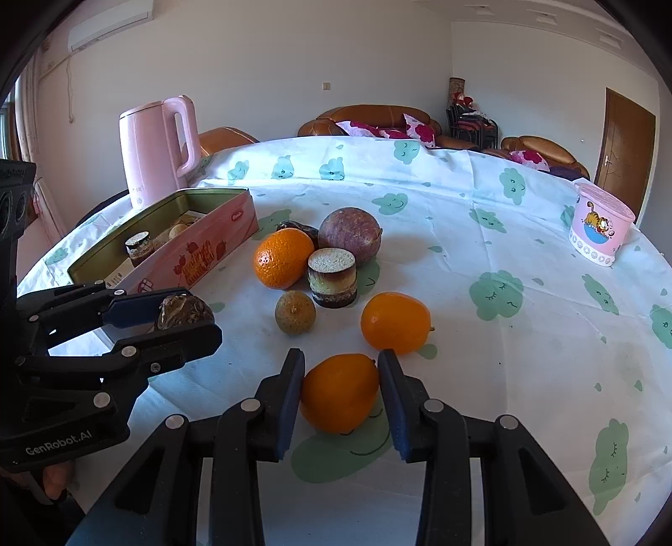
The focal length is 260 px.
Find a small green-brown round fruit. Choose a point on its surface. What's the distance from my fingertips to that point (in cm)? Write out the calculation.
Where the fingertips would meet: pixel (341, 360), depth: about 12.9 cm
Small green-brown round fruit: pixel (295, 313), depth: about 14.9 cm
Forward = object depth - fingertip depth = 14.9 - 12.9 = 2.0 cm
Right of the fingertips: about -2.6 cm
Down from the fingertips: about -2.2 cm
Straight-line distance = sqrt(forward^2 + right^2 + down^2) = sqrt(2.0^2 + (-2.6)^2 + (-2.2)^2) = 3.9 cm
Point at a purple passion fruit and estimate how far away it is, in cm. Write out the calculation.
Location: (350, 230)
Edges: (323, 220), (379, 247)
Apparent size = sqrt((379 - 323)^2 + (247 - 220)^2) = 62 px
Actual size: about 4.7 cm
Depth = focal length * actual size / apparent size = 260 * 4.7 / 62 = 19.7 cm
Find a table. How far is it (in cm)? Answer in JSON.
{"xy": [525, 336], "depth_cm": 14.4}
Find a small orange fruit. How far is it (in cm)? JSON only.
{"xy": [339, 393], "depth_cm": 9.9}
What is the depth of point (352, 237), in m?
0.183
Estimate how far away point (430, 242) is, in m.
0.235
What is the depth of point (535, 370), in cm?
12.3
